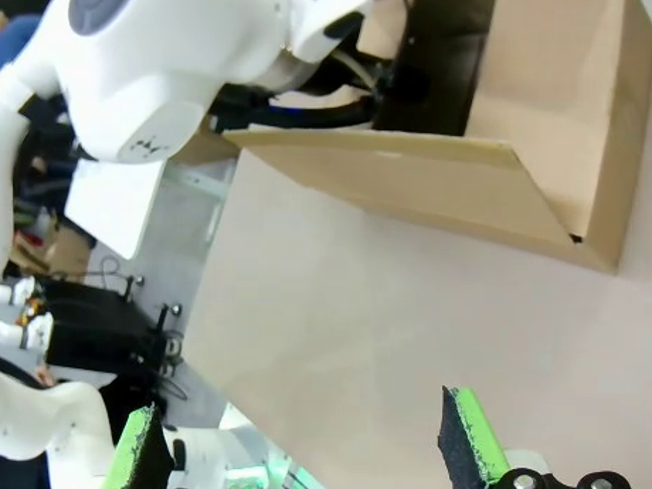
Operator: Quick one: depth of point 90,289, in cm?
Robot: Around 339.7 cm.
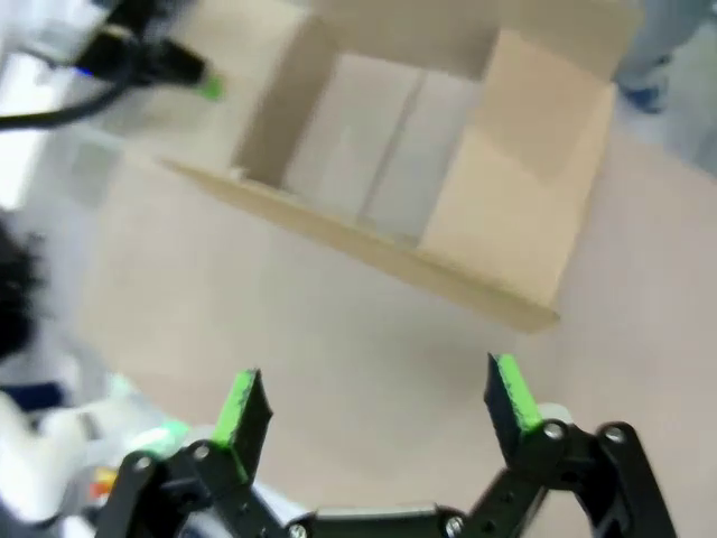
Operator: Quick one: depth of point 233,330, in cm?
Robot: Around 56.8 cm.
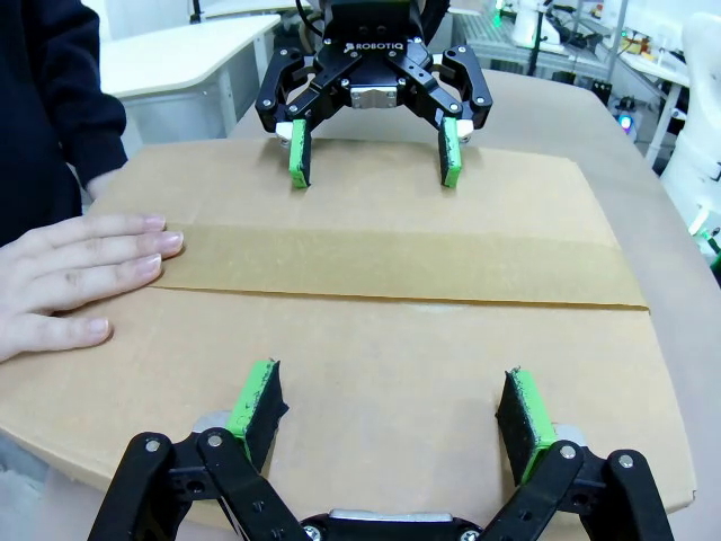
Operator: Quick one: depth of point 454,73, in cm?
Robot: Around 26.4 cm.
